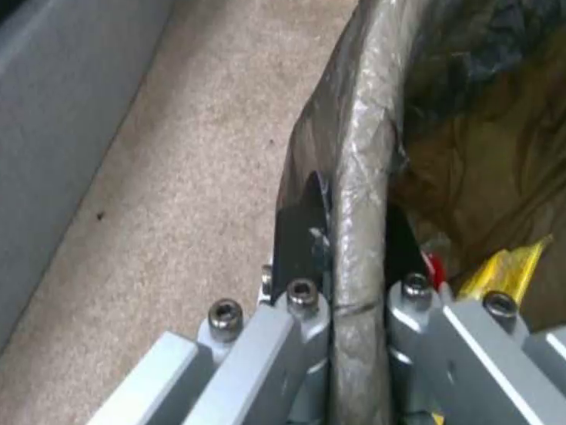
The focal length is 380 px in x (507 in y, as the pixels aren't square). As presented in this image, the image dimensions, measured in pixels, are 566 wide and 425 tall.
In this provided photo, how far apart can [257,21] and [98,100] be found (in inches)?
11.38

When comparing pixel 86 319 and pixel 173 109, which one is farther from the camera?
pixel 173 109

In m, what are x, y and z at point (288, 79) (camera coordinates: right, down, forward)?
(0.009, -0.153, 0.576)

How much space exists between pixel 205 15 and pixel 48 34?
318mm

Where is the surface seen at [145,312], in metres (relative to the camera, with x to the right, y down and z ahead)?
(-0.152, 0.083, 0.419)

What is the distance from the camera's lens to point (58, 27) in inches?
16.64

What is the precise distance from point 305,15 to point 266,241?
35.7 cm

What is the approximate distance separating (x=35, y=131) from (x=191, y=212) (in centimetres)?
18.3

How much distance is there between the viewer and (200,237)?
46.0 centimetres

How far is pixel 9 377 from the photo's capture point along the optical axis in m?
0.397

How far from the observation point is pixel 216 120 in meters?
0.551

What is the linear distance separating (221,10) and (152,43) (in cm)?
14.1

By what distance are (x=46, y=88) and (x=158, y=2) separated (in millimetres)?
258

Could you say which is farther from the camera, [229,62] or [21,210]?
[229,62]

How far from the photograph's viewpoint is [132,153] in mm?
534

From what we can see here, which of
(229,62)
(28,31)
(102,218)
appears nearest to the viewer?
(28,31)

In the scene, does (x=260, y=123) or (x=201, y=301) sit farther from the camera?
(x=260, y=123)

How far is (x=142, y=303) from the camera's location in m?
0.426

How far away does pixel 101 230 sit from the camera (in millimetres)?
476

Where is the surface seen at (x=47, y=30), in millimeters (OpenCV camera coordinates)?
(-258, -150, 408)

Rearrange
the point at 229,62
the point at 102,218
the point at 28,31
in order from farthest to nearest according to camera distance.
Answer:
1. the point at 229,62
2. the point at 102,218
3. the point at 28,31

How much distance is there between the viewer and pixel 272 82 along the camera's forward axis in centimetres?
57.8

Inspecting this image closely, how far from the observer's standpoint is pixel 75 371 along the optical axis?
39.3cm
